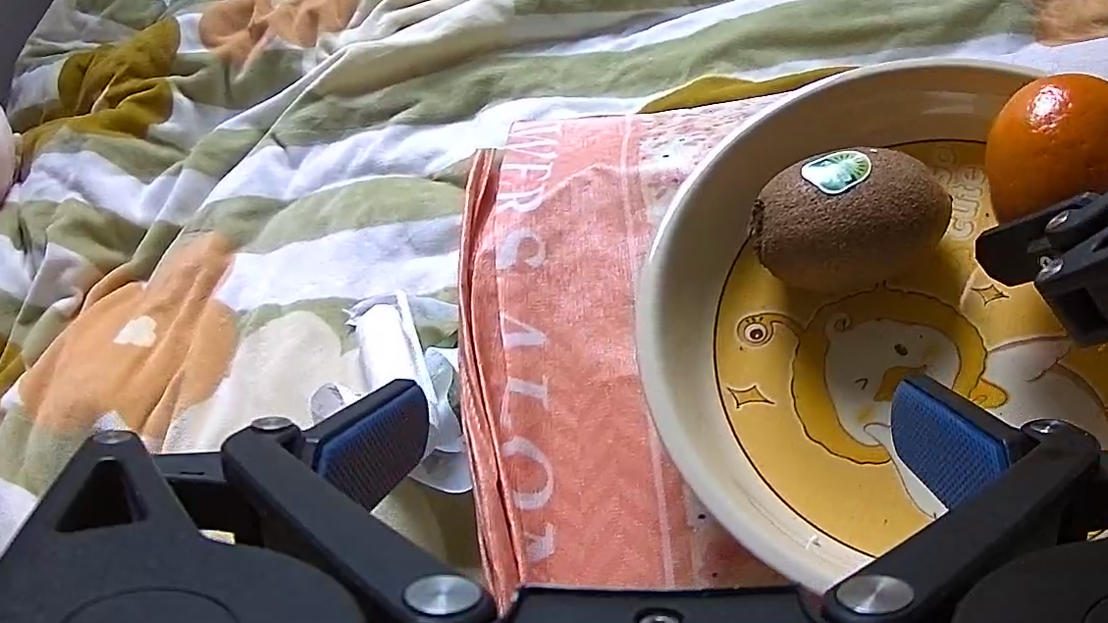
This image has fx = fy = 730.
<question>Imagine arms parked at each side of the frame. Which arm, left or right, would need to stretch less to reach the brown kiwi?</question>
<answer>right</answer>
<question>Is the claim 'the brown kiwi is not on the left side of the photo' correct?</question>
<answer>yes</answer>
